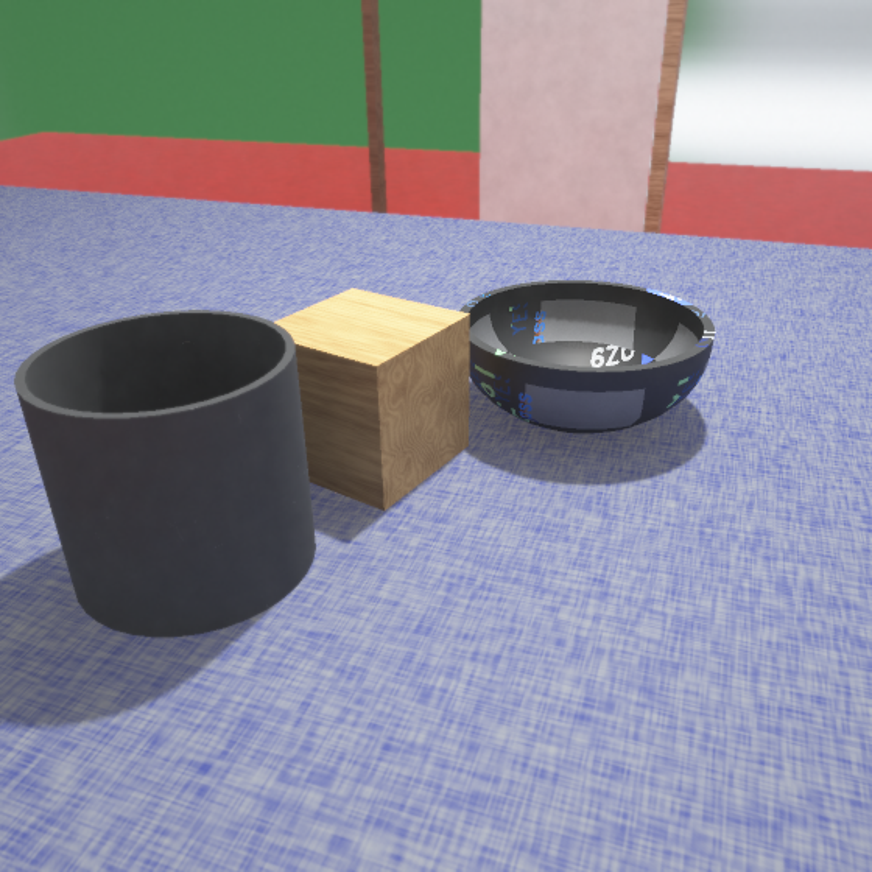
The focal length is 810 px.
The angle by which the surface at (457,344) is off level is 90 degrees.
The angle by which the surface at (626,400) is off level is 77 degrees.
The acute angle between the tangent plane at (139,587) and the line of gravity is 0 degrees.
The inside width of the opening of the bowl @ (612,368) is 109 mm.
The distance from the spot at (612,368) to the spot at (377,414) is 100 mm.
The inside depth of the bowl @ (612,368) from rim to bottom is 41 mm.
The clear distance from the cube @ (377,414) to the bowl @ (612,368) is 7 mm.
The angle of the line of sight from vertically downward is 61 degrees.
